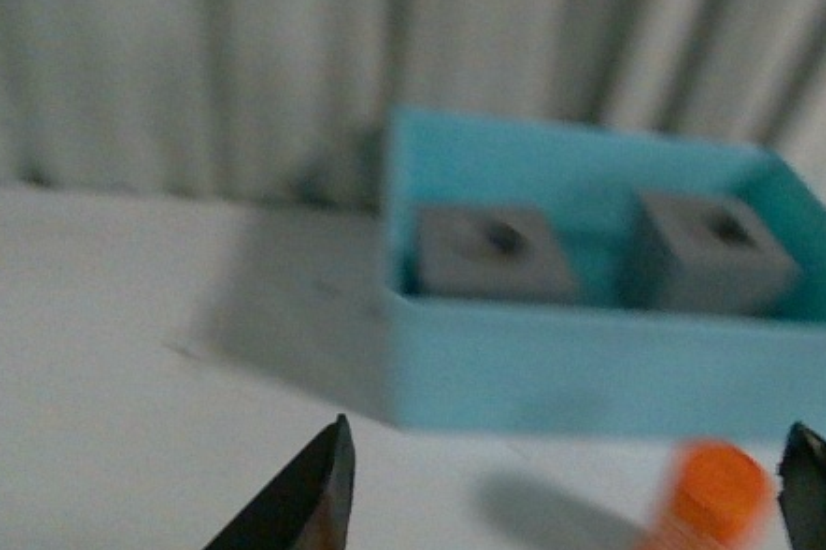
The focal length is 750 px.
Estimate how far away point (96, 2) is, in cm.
49.6
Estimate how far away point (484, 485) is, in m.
0.417
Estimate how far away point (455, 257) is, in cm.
44.6
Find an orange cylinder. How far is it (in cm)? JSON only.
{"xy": [714, 509], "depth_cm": 31.8}
